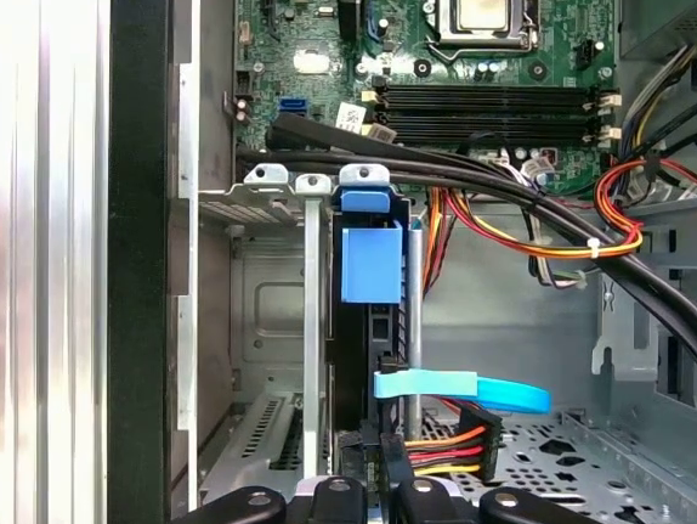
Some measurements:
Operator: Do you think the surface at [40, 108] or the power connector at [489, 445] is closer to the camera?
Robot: the power connector at [489, 445]
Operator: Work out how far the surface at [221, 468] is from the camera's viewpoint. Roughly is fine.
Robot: about 0.20 m
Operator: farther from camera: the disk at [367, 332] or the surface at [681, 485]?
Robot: the surface at [681, 485]
